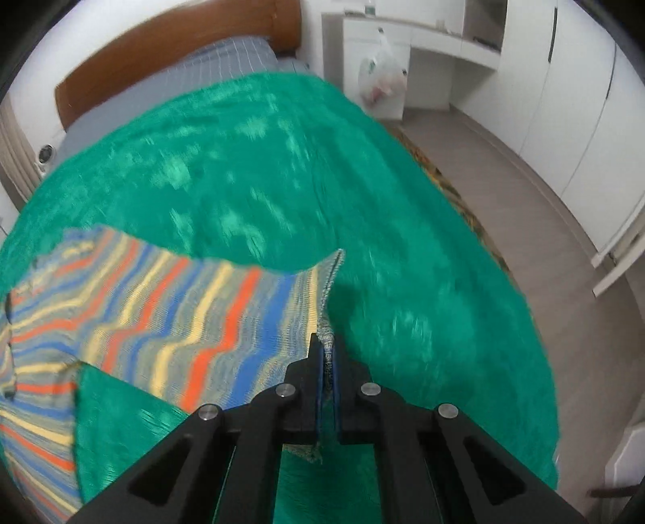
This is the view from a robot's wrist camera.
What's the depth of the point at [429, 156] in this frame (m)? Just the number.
1.393
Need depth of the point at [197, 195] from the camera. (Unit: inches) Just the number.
9.7
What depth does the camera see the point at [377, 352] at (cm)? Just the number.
15.0
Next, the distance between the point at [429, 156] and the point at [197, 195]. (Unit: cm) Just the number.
157.9
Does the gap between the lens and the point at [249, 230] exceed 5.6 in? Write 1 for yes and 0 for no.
1
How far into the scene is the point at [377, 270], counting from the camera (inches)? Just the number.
7.0
